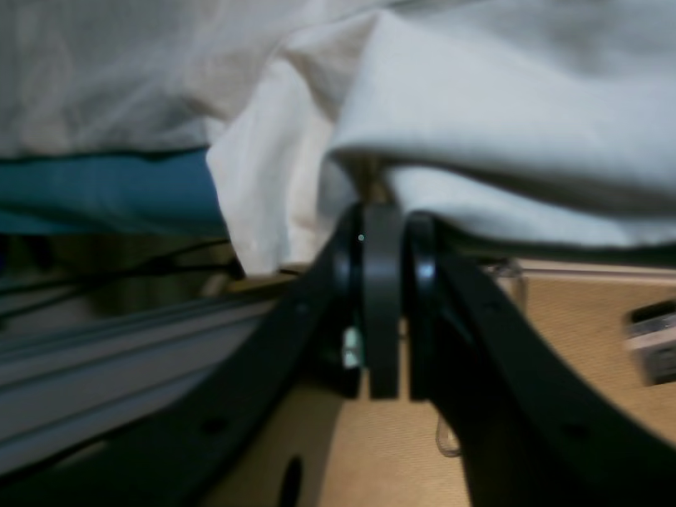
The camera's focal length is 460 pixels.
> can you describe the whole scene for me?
a dark gripper reaches in from the bottom and seems to be holding or pressing against a piece of pale, whitish fabric. behind it there's a blue edge on the left and a tan surface below, with some dark cables and grey slats at the lower left. the shot is fairly dim and blurry in places.
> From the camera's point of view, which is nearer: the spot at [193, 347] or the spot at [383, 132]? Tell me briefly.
the spot at [383, 132]
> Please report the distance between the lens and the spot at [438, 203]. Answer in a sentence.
I'd say 117 millimetres.
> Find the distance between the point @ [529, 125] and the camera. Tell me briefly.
Around 117 millimetres.
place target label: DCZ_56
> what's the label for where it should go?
DCZ_56
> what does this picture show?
a close-up of a dark gripper at a bunched piece of whitish cloth, with a tan surface underneath.
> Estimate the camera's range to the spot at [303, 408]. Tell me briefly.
73 millimetres, roughly.
